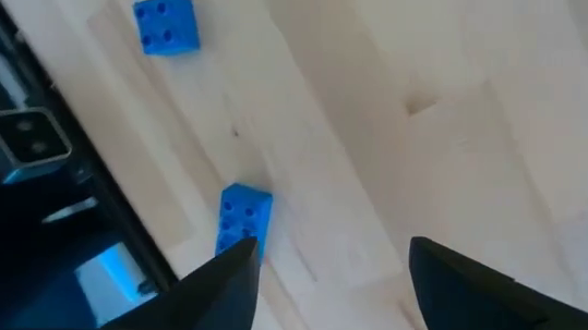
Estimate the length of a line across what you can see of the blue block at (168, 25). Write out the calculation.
Real size ≈ 3.6 cm
Edges: (139, 31), (195, 20)
Size in the image = √((195 - 139)² + (31 - 20)²) = 57 px
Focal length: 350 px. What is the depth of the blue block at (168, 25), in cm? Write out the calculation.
Depth = focal length × real size / size in the image = 350 × 3.6 / 57 = 22.1 cm
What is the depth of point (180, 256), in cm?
31.2
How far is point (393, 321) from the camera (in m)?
0.275
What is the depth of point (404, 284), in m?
0.261
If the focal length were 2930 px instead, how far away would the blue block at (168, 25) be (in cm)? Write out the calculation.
Depth = focal length × real size / size in the image = 2930 × 3.6 / 57 = 185.1 cm
